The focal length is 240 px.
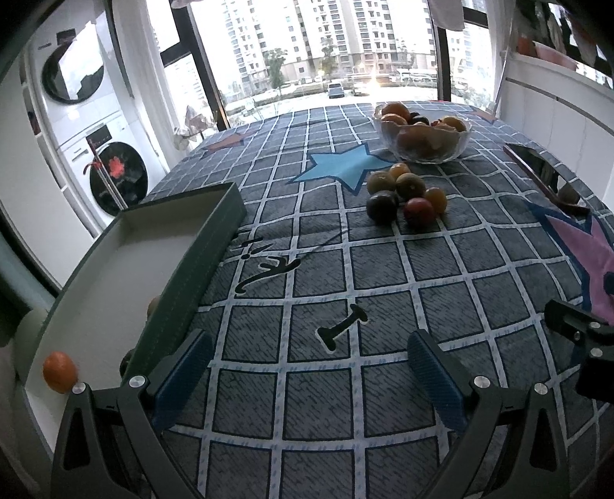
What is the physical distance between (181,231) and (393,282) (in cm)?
21.4

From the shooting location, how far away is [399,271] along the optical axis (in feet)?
0.475

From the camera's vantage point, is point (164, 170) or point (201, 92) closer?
point (201, 92)

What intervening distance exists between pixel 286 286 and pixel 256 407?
0.258ft

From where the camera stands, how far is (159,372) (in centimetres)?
6.8

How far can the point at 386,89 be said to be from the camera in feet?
5.684

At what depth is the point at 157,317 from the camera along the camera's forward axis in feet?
0.378

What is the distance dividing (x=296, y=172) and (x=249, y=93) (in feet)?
6.448

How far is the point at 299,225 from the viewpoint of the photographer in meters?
0.196

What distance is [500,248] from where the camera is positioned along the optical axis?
13.6 cm

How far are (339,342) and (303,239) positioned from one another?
0.287 ft

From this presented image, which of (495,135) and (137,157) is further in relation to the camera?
(137,157)

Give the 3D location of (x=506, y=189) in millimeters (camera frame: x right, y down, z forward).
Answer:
(203, -64, 176)

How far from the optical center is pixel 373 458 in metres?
0.072

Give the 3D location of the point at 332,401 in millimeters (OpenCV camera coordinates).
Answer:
(12, 72, 98)

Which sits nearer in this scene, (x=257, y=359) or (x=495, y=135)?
(x=257, y=359)

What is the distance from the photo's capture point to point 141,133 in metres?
1.323

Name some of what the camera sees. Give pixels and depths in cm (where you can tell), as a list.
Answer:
- orange fruit (59,371)
- glass bowl (423,136)
- dark green box (124,269): 21.3 cm
